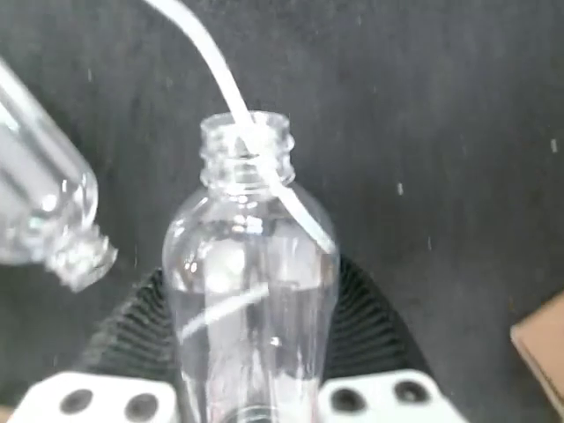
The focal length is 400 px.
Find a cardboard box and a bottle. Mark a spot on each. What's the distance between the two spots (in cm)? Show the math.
Cardboard box: pixel (538, 337), depth ~ 15.8 cm
Bottle: pixel (251, 282), depth ~ 9.8 cm
Offset in the image plane ~ 11.4 cm
Depth offset = 15.8 - 9.8 = 6.0 cm
Distance = sqrt(offset in the image plane**2 + depth offset**2) = sqrt(11.4**2 + 6.0**2) = 12.9 cm
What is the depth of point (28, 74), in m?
0.133
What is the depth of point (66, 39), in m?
0.128
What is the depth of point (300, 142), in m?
0.139
